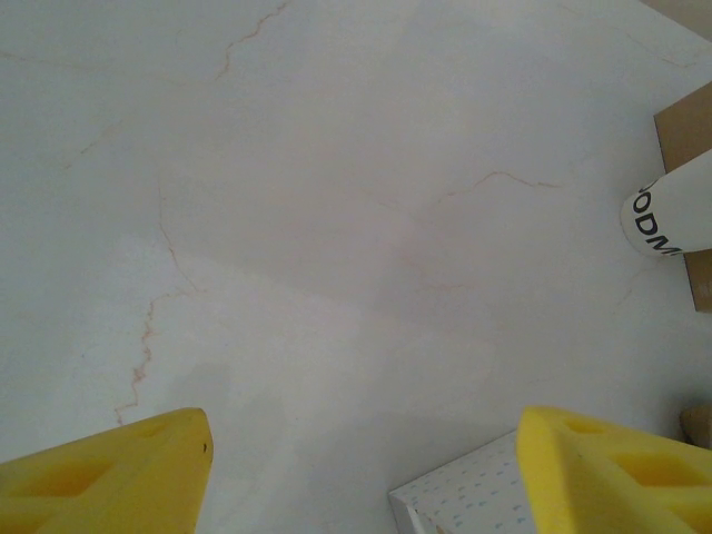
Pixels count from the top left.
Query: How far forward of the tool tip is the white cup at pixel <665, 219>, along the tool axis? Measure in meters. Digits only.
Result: 0.265
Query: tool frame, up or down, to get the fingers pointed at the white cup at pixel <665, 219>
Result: down
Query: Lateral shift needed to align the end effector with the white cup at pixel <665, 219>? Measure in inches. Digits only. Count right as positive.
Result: 9.7
